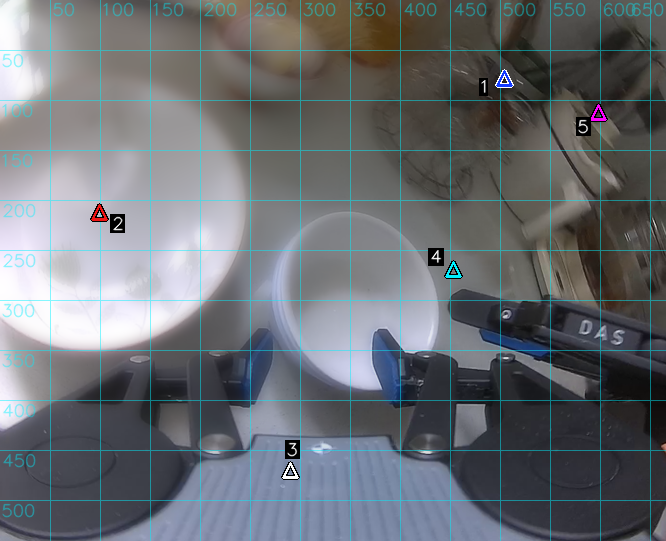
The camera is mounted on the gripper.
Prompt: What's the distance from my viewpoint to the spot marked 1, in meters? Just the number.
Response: 0.386

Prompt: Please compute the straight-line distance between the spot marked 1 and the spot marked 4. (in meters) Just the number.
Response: 0.266

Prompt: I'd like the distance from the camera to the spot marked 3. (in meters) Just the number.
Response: 0.055

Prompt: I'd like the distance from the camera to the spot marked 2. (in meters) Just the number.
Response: 0.197

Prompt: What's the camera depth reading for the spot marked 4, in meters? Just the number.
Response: 0.390

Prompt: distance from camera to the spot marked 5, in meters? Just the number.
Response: 0.492

